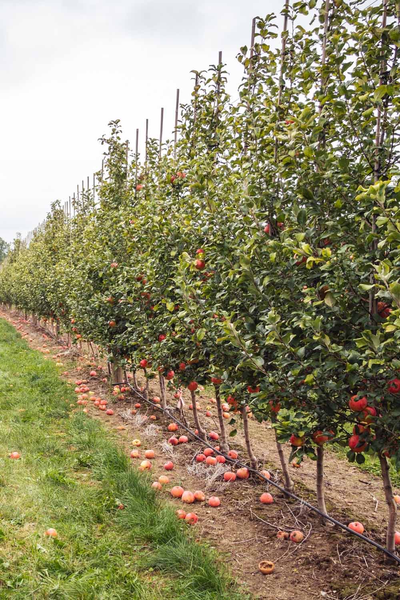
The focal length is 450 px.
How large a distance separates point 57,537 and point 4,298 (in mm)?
32343

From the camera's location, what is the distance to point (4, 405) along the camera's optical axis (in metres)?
6.79

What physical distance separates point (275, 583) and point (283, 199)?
97.3 inches

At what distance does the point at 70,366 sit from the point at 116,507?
766 centimetres

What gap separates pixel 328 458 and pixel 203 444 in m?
1.48

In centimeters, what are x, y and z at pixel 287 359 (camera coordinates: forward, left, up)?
(268, -52, -35)

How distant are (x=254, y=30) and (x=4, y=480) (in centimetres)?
451

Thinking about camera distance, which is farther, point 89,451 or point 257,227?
point 89,451

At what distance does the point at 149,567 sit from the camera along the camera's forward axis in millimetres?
2967

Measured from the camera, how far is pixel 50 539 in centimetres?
318

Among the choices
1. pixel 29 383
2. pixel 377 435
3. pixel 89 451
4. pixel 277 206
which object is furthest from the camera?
pixel 29 383

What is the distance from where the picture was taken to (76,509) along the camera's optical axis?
3617 mm

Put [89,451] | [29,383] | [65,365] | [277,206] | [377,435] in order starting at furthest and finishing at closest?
[65,365], [29,383], [89,451], [277,206], [377,435]

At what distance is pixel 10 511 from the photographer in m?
3.55

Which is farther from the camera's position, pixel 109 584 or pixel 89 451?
pixel 89 451

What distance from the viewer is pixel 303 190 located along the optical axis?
2.71m

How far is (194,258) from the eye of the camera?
416 cm

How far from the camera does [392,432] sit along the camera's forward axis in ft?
7.59

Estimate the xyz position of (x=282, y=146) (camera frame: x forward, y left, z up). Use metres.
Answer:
(3.21, -0.58, 1.09)

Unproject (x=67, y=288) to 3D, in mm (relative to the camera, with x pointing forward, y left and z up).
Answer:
(10508, 3066, 273)

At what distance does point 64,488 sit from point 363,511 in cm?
264

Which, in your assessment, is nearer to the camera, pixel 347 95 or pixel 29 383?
pixel 347 95

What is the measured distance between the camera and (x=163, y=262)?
16.3 ft
